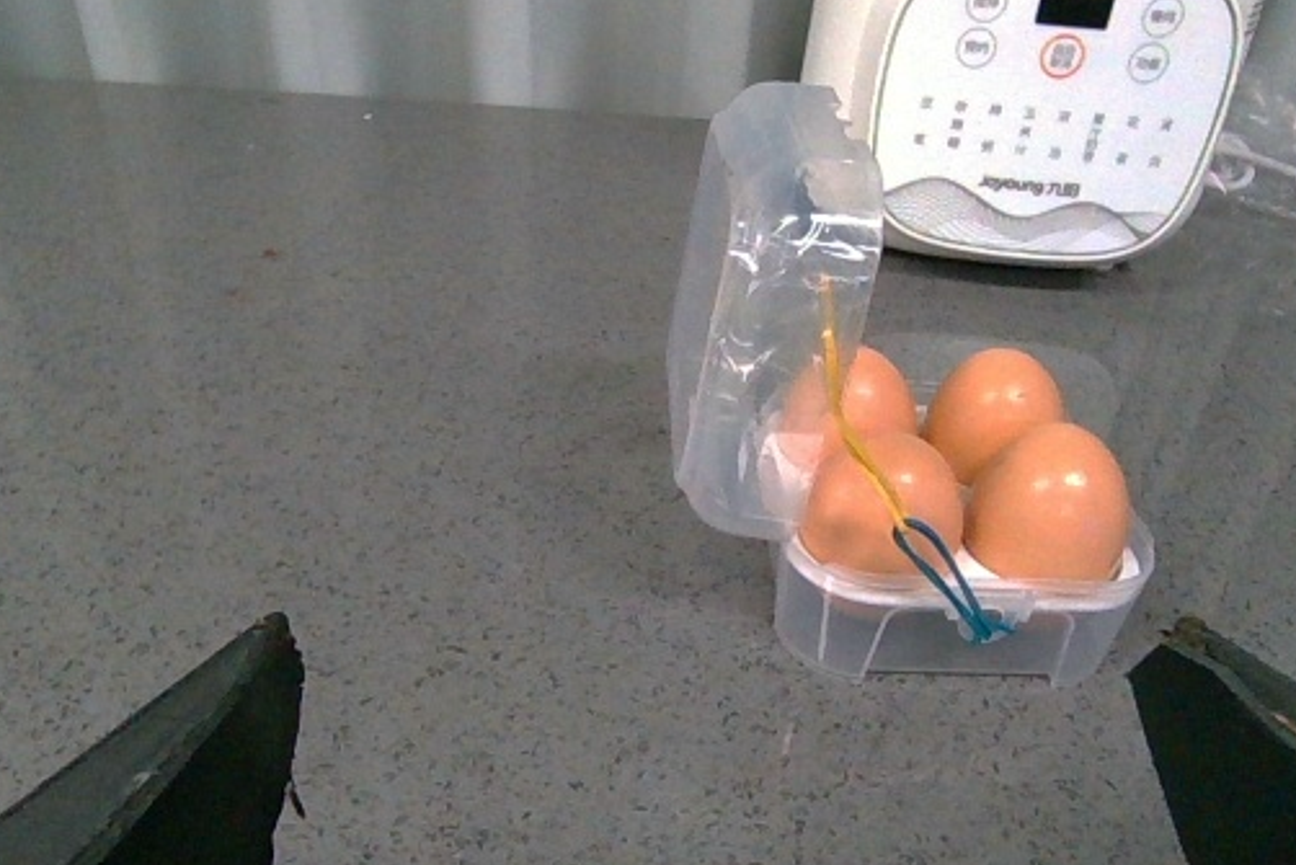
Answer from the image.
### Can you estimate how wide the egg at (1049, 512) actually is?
Just about 38 millimetres.

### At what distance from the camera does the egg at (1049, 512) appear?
Its depth is about 260 millimetres.

